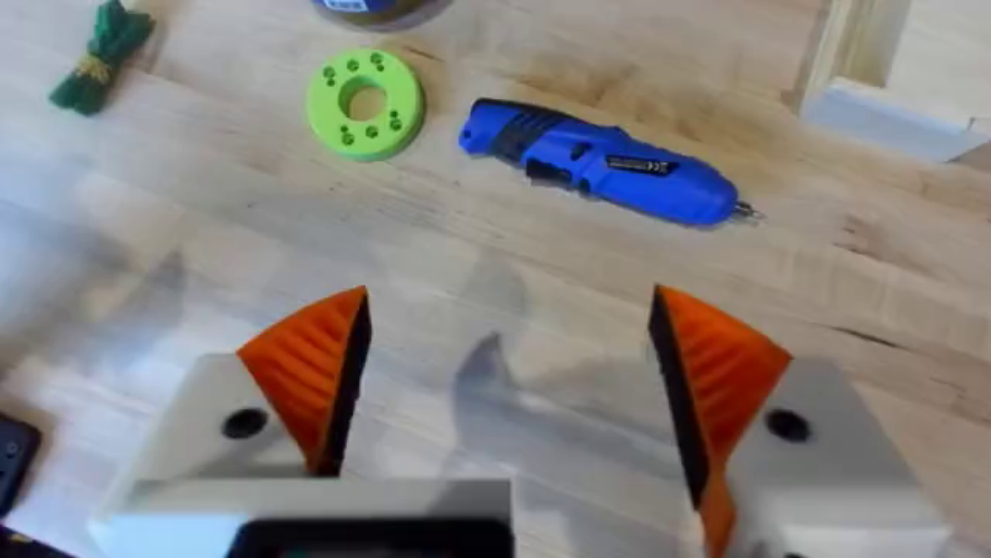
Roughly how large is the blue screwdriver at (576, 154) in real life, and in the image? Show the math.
Physical size: about 22.2 cm
Edge pixels: (467, 123), (750, 205)
Size in pixels = sqrt((750 - 467)^2 + (205 - 123)^2) = 295 px
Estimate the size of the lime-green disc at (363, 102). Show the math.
Physical size: about 9.1 cm
Edge pixels: (325, 64), (405, 144)
Size in pixels = sqrt((405 - 325)^2 + (144 - 64)^2) = 113 px
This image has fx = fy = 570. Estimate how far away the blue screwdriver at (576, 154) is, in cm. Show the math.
Distance from the camera = focal length * physical size / size in pixels = 570 * 22.2 / 295 = 42.9 cm
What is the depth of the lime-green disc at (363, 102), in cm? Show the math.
Distance from the camera = focal length * physical size / size in pixels = 570 * 9.1 / 113 = 45.9 cm
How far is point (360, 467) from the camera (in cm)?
41.7
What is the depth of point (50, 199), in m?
0.460
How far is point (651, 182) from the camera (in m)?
0.395
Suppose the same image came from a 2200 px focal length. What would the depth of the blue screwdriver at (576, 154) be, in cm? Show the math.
Distance from the camera = focal length * physical size / size in pixels = 2200 * 22.2 / 295 = 165.6 cm
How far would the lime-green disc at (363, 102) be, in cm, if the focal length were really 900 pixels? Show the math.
Distance from the camera = focal length * physical size / size in pixels = 900 * 9.1 / 113 = 72.5 cm
